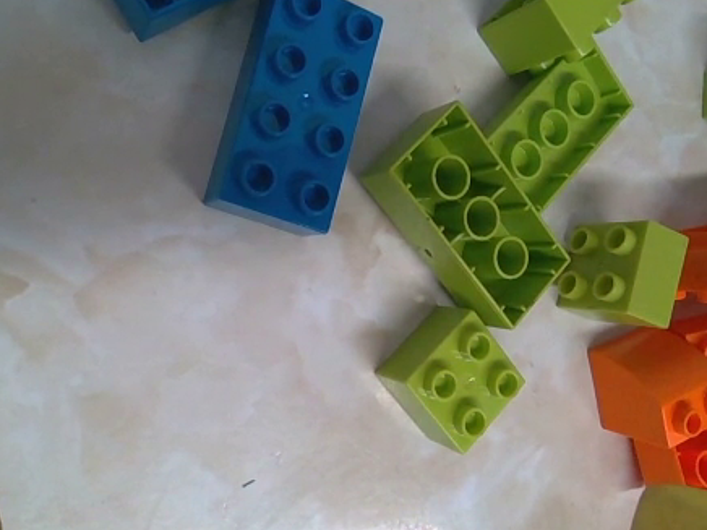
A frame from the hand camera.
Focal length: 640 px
relative position of the blue brick wrt fingertips in gripper coords
Give it in mm. No need to be exact. It needs 6 mm to the left, 39 mm up and 102 mm forward.
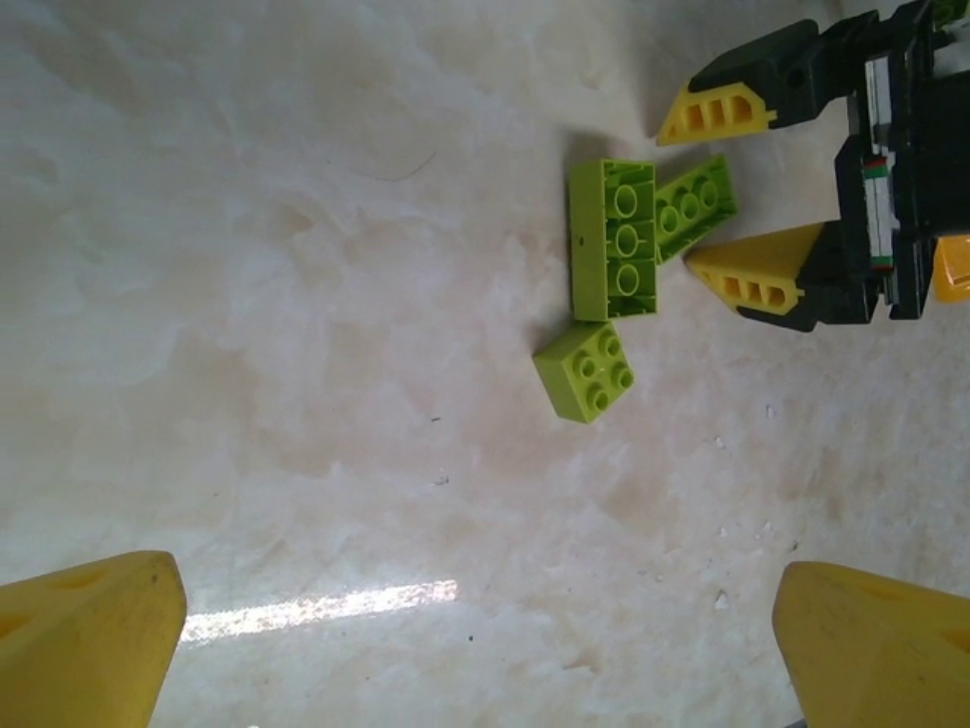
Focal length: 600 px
relative position of the long brick at pixel (614, 240) wrt fingertips in gripper coords
Give it in mm. No need to be exact. It needs 55 mm to the right, 12 mm up and 172 mm forward.
